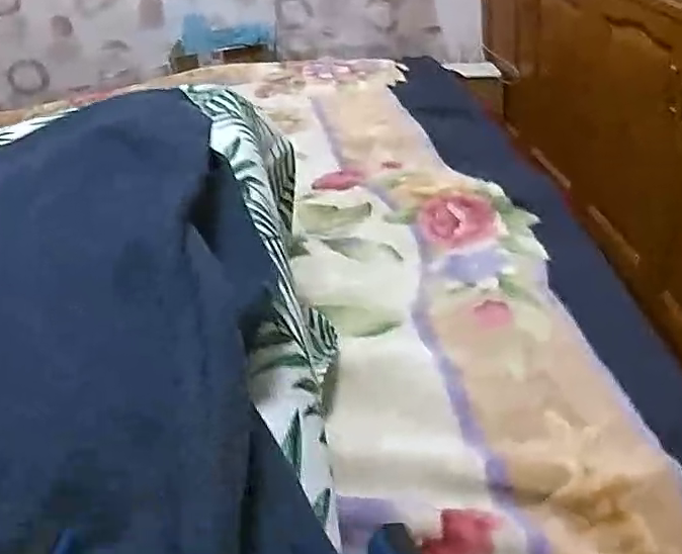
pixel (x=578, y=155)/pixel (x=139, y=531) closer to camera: pixel (x=139, y=531)
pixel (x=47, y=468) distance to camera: 133 mm
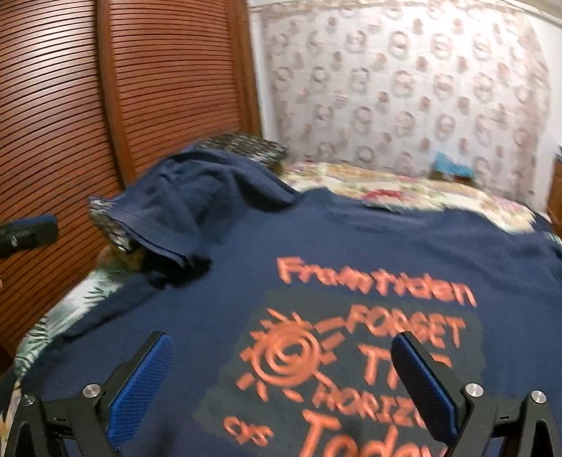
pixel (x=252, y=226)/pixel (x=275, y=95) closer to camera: pixel (x=252, y=226)
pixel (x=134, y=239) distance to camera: 334 mm
